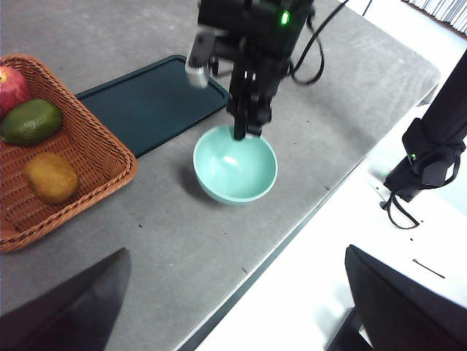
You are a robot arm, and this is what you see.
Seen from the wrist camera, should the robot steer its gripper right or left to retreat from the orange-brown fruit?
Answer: right
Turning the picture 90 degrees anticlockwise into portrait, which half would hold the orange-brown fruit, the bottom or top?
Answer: bottom
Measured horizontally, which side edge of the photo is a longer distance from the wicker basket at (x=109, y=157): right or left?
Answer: right
